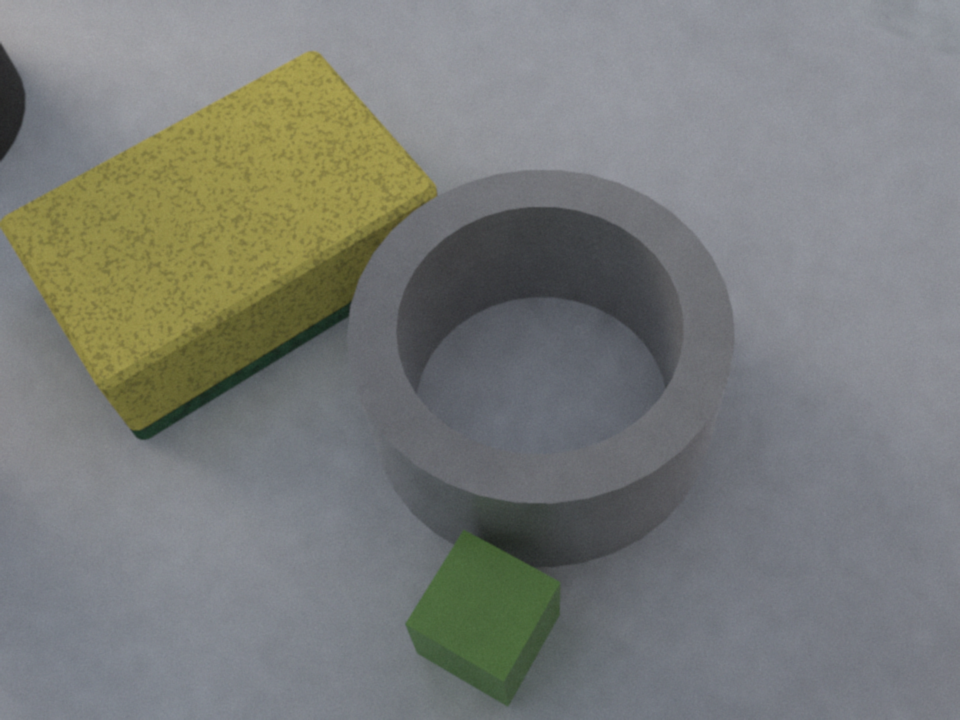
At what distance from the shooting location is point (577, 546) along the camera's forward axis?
1.004 feet

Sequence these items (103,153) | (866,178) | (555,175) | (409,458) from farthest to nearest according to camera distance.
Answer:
(103,153)
(866,178)
(555,175)
(409,458)

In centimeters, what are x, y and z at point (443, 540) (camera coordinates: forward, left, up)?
(32.4, 1.0, -5.1)

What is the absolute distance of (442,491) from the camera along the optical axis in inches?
11.34

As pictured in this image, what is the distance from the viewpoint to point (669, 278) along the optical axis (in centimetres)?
30.7

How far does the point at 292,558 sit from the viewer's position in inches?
12.76

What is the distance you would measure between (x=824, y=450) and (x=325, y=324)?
155 millimetres

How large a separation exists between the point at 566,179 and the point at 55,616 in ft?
0.622

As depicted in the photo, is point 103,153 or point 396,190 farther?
point 103,153

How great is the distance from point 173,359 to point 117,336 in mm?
17

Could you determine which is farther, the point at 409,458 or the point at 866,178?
the point at 866,178

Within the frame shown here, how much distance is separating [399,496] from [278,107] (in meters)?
0.129

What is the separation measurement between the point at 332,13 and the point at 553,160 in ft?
0.358

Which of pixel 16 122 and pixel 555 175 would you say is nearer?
pixel 555 175

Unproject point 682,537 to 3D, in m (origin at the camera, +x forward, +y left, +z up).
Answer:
(0.320, -0.057, -0.050)

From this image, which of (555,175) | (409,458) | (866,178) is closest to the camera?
(409,458)

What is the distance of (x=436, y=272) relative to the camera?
12.79 inches

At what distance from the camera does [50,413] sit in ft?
1.153

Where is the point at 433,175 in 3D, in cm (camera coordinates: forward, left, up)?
(38.8, 1.6, 6.3)

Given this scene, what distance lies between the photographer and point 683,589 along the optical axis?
0.313 m

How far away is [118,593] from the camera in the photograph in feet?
1.057

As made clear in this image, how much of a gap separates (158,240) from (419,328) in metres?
0.081

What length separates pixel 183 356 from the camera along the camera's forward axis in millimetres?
324
